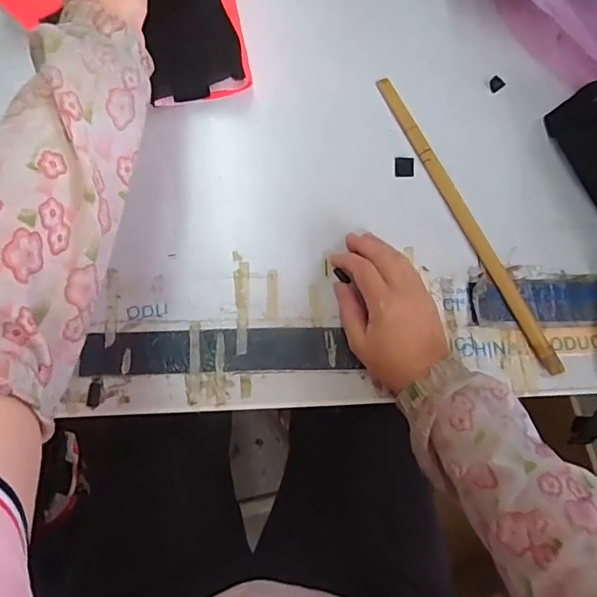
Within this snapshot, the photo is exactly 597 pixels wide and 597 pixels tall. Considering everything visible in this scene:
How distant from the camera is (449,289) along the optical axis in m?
0.51

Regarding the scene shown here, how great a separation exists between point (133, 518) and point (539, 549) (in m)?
0.39

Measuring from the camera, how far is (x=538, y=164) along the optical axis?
0.54m

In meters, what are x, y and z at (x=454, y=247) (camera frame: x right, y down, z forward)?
(0.155, -0.053, 0.513)

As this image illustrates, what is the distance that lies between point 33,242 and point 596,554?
0.39 meters

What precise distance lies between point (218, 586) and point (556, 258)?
0.49m

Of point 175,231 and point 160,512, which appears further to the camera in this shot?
point 160,512

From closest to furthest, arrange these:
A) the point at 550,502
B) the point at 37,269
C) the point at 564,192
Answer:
the point at 37,269
the point at 550,502
the point at 564,192

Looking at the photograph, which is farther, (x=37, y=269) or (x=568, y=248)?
(x=568, y=248)

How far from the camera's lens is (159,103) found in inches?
19.41

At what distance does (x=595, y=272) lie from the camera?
20.62 inches

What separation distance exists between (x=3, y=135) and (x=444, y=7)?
50.4 centimetres

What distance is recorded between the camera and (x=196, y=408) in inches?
18.80

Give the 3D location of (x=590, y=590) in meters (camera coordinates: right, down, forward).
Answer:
(0.181, 0.178, 0.350)

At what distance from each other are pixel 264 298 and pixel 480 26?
1.292 ft

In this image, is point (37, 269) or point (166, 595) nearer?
point (37, 269)

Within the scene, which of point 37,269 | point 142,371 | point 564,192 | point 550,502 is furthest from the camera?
point 564,192

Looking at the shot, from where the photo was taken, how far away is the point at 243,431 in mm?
1194

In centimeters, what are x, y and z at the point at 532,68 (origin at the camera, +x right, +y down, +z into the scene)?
(25.9, -25.6, 54.1)

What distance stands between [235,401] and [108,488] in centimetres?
18.9

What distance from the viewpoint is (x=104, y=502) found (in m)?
0.55

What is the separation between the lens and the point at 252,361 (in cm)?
48.7

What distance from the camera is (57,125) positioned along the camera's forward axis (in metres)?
0.29
